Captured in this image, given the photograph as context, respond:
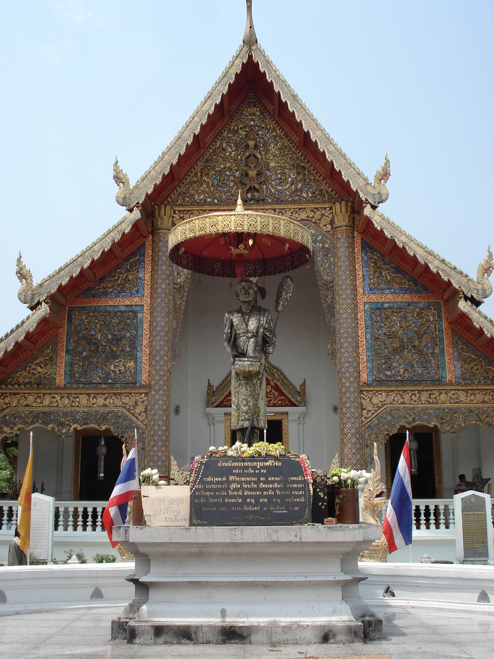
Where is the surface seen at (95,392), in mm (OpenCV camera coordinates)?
(-2115, 884, 9898)

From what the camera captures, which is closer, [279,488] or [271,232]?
[279,488]

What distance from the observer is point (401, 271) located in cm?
1026

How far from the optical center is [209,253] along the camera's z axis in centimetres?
820

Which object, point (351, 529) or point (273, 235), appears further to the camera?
point (273, 235)

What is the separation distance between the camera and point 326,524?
4793 millimetres

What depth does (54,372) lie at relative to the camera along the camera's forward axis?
998 cm

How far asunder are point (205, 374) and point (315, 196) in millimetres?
3545

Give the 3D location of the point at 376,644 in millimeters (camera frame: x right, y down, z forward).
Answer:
(815, 1984, 4477)

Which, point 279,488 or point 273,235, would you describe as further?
point 273,235

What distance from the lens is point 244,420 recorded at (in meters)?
6.27

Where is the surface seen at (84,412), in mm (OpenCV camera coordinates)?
(-2253, 1148, 9867)

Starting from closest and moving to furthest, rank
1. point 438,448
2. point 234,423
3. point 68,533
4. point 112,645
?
point 112,645, point 234,423, point 68,533, point 438,448

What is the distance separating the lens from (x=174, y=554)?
15.6ft

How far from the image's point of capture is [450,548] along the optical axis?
9.39 m

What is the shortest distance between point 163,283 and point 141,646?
643cm

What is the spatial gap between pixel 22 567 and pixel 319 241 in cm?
631

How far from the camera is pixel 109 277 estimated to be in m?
10.3

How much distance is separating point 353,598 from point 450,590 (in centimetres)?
152

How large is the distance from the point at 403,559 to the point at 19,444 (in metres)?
6.34

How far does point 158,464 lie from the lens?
9688 millimetres

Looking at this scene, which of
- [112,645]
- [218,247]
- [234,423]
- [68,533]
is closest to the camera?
[112,645]

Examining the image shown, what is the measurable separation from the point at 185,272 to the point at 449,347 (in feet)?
12.9
